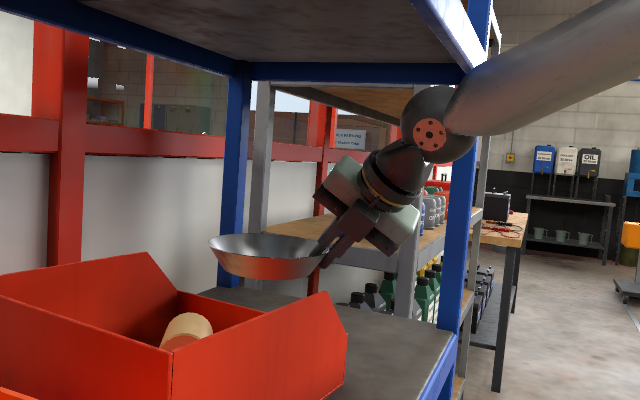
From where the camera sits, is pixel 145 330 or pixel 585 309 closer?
pixel 145 330

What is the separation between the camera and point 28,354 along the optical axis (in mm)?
459

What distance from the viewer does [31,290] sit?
57.5 centimetres

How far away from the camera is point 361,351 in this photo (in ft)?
2.508

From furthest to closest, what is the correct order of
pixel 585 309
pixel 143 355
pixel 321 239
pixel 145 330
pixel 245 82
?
pixel 585 309
pixel 245 82
pixel 145 330
pixel 321 239
pixel 143 355

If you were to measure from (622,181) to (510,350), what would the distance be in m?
4.868

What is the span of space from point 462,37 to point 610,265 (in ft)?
23.654

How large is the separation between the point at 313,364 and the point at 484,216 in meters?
3.059

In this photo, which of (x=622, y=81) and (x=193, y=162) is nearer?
(x=622, y=81)

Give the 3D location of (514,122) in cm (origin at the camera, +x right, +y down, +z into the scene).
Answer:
(17.3, -6.9, 47.1)

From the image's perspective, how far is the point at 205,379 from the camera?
0.414 metres

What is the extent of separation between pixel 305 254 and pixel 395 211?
6.95 inches

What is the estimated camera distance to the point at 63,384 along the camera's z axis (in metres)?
0.437

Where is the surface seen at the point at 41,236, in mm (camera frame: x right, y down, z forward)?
(-417, 55, 794)

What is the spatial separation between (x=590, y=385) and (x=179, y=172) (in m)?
2.749

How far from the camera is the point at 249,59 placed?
1.000 metres

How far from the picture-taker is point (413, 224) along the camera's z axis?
0.579 metres

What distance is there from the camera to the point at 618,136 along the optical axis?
7100 mm

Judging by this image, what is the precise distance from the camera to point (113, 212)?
3.033 feet

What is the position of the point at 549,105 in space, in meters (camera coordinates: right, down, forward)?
(0.196, -0.081, 0.452)

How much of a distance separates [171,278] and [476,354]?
2.606 meters

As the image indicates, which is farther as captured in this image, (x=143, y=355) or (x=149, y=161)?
(x=149, y=161)

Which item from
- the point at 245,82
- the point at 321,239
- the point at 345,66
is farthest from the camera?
the point at 245,82
